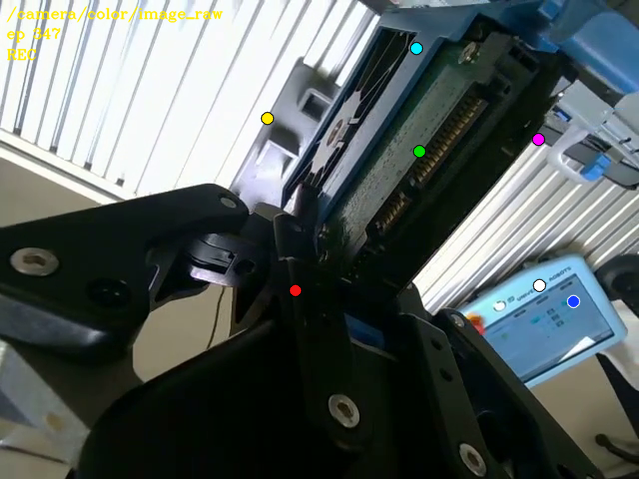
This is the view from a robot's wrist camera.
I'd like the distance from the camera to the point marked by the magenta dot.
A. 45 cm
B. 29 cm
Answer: A
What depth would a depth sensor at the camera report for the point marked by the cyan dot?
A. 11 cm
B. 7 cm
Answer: A
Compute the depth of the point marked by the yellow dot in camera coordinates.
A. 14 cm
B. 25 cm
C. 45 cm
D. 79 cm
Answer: C
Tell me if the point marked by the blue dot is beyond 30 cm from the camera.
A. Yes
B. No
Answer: A
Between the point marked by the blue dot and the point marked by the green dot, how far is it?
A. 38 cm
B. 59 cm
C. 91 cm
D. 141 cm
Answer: B
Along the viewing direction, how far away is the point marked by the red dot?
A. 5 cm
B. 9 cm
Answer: B
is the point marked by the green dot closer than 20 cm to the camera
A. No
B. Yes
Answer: B
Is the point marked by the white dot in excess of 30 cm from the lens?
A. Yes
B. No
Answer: A
